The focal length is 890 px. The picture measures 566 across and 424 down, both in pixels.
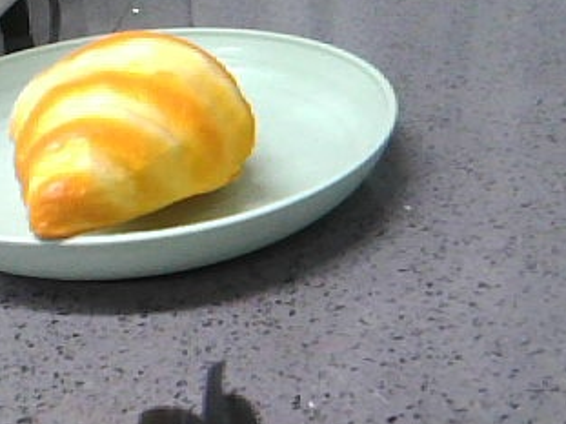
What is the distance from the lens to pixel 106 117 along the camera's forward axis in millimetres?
261

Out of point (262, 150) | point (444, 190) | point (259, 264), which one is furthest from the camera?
point (262, 150)

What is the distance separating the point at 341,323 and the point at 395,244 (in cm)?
4.7

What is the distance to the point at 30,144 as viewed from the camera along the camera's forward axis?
0.27 meters

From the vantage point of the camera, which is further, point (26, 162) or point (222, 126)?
point (222, 126)

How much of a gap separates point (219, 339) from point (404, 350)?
5.1 centimetres

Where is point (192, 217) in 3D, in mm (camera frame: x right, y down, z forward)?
(-31, 2, 303)

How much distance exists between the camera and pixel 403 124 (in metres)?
0.38

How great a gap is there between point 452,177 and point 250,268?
0.09m

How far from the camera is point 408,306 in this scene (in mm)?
264

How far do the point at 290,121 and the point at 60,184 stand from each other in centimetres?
14.4

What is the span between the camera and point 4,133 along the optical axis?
1.214 feet

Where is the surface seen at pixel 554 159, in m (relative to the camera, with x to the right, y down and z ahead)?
(0.099, -0.019, 0.345)

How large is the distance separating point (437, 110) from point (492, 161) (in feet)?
0.17

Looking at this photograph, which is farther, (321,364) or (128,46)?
(128,46)

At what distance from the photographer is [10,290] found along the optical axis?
0.915 ft

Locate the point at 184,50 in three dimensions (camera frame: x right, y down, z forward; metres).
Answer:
(-0.032, -0.052, 0.289)

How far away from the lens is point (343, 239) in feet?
0.98

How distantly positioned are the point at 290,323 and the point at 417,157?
118 millimetres

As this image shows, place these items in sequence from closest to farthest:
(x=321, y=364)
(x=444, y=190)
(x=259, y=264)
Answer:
(x=321, y=364) < (x=259, y=264) < (x=444, y=190)

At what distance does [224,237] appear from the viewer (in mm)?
258

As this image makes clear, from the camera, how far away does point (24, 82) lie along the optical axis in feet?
1.29

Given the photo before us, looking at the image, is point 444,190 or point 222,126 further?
point 444,190
